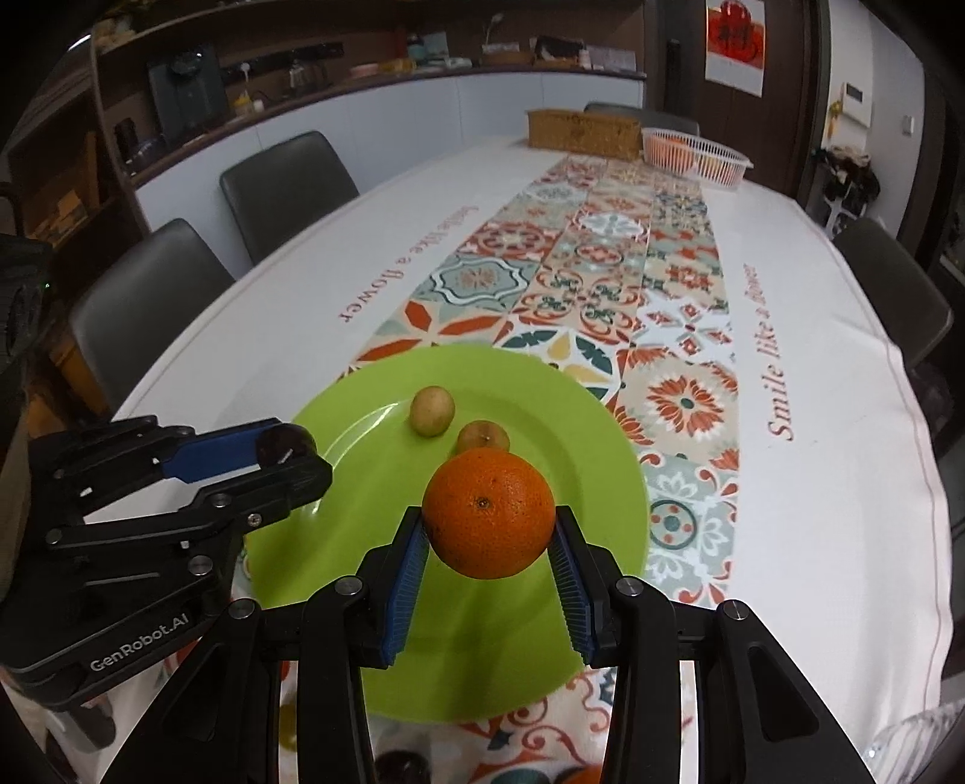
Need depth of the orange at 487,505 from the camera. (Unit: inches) About 4 in from the camera.
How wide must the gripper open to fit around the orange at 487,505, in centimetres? Best guess: 4 cm.
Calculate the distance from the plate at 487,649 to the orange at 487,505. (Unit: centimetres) I'd say 9 cm.
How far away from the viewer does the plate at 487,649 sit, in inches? I'd say 6 in.
